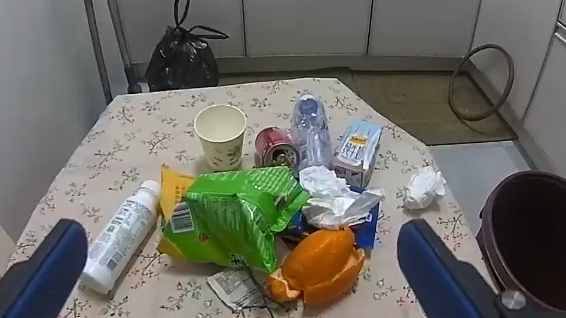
### Need the closer of the small carton at [354, 160] and the green snack bag at [228, 217] to the camera.
green snack bag

### Camera-wise, the red can at [274, 146] or the white bottle at [108, 257], which is closer?
white bottle

### How far off is the white bottle at [108, 257] from the paper cup at [218, 125]? Report lengths in inches. Digits only.
9.4

### Which one is more distant from the lens: the tissue at [334, 206] or the paper cup at [218, 125]?
paper cup

